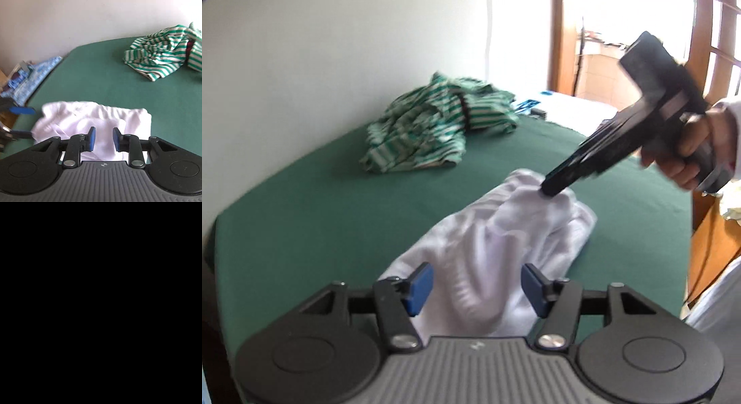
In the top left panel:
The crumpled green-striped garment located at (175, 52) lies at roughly 11 inches from the camera.
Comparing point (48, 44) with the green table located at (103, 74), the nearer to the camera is the green table located at (103, 74).
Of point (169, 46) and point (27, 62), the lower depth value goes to point (169, 46).
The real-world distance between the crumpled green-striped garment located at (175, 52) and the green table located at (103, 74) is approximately 10 inches.
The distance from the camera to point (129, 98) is 11 inches.
